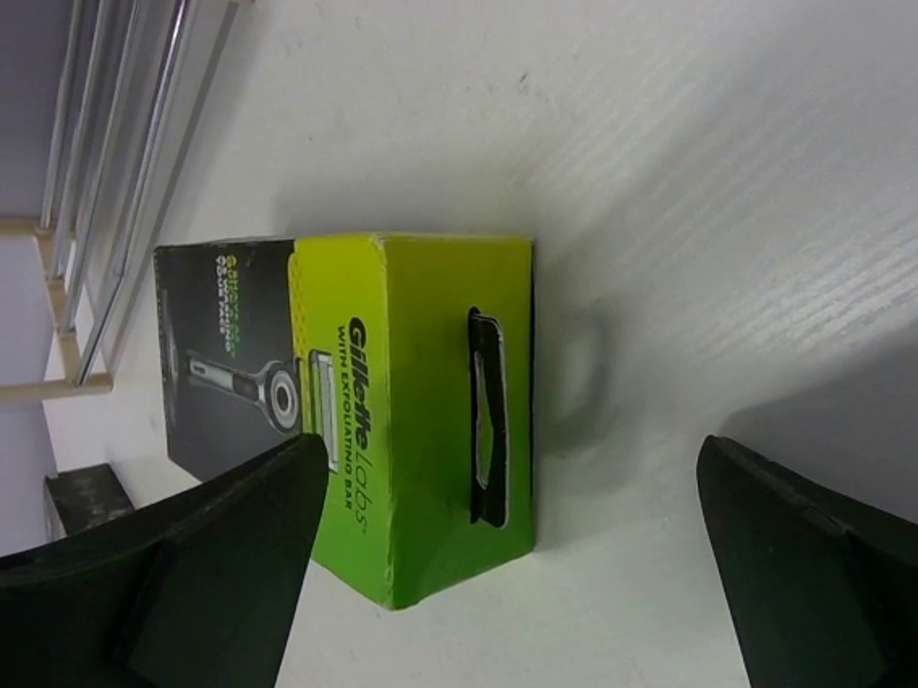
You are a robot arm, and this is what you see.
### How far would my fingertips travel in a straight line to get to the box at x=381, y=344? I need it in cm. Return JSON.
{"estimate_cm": 3.7}

